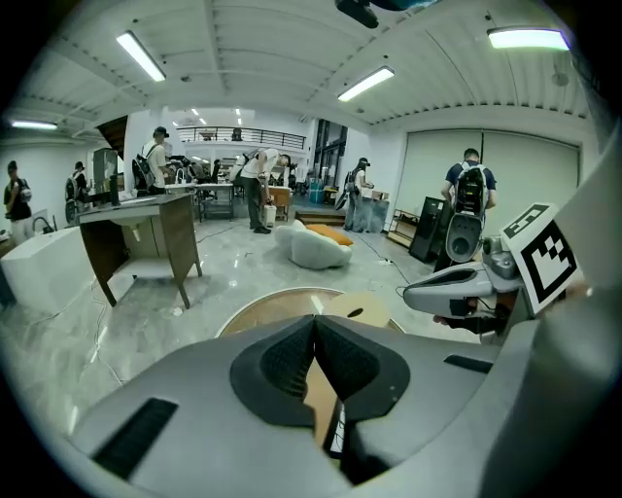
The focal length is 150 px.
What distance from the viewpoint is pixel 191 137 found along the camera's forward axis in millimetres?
3924

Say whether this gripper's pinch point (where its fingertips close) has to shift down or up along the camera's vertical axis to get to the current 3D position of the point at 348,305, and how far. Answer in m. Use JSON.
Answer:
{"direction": "down", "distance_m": 0.132}

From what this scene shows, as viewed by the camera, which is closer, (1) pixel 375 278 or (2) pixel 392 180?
(1) pixel 375 278

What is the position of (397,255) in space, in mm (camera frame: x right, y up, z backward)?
(1499, -187, -2365)

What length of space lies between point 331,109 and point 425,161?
99.68 inches

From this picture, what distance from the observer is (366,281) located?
151.9 cm

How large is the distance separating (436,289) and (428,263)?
112.98 inches

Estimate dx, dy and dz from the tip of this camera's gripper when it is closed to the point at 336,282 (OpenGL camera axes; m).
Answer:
(0.237, -0.329, -1.333)

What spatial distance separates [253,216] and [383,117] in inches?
153.17

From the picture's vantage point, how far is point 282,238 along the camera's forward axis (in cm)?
156.2

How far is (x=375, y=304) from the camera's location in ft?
1.389

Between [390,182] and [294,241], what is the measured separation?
319.5 cm

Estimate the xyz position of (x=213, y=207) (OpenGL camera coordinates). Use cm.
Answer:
(-225.0, 84.2, -292.7)

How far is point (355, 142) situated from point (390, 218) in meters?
2.808

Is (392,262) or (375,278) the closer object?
(375,278)

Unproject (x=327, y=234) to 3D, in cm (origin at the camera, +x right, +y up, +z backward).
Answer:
(16.6, 11.1, -165.2)

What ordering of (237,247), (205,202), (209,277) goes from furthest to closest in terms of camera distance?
(205,202)
(237,247)
(209,277)

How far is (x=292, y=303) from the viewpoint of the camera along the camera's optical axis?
1.835ft

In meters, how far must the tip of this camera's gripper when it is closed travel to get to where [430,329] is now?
1.438

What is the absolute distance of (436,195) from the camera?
2417 millimetres

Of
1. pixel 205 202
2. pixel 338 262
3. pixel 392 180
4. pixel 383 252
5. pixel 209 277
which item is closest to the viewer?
pixel 209 277

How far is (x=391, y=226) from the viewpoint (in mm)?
3311

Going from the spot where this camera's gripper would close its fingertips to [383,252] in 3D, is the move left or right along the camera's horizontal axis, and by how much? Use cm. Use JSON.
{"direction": "right", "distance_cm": 121.4}

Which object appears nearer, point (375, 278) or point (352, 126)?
point (375, 278)

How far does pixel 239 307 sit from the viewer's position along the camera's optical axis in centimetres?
97.3

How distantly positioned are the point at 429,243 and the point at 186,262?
315.2 centimetres

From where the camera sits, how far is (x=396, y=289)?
1.442 m
